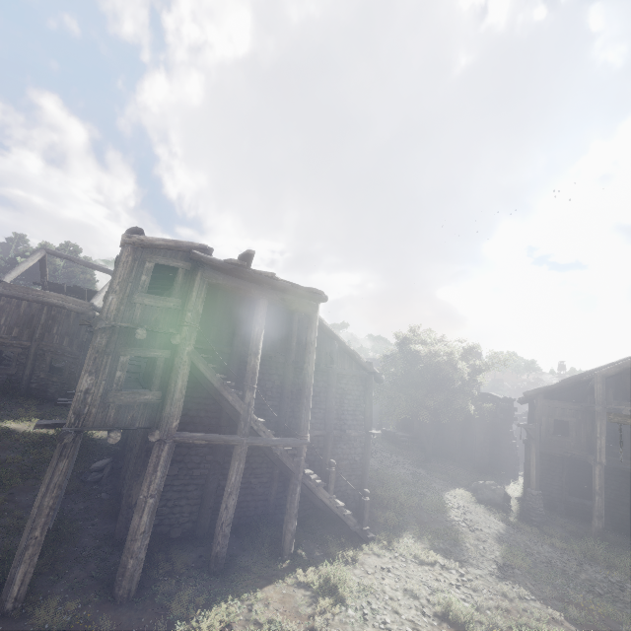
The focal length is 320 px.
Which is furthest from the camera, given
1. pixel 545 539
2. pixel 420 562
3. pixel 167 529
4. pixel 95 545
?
pixel 545 539

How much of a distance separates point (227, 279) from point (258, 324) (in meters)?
1.87

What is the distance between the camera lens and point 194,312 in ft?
32.4

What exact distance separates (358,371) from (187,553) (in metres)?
9.84

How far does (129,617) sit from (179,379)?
5.72 metres

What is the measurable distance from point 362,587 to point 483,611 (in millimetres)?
3631

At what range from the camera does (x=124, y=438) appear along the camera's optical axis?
15602 millimetres

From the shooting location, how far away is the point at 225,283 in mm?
10477

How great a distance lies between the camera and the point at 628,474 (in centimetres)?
1867

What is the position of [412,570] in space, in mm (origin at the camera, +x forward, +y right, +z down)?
(11023, 3393, 8905)

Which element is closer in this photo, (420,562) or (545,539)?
(420,562)

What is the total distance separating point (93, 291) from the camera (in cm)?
2580

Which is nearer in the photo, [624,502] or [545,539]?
[545,539]

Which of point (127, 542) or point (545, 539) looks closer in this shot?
point (127, 542)

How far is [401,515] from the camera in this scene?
14.8 meters

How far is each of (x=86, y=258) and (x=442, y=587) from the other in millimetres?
95187

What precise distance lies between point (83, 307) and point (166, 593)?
17.1 metres

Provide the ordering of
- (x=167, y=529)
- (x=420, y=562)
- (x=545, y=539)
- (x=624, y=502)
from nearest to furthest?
(x=167, y=529) < (x=420, y=562) < (x=545, y=539) < (x=624, y=502)

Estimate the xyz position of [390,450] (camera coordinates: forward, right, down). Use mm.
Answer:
(27438, 6559, 11704)

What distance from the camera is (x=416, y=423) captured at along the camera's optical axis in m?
33.6

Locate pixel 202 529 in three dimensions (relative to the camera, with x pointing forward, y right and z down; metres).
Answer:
(11.18, -4.00, 7.60)

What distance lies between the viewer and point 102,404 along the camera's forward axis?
334 inches

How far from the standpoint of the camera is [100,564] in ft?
29.6
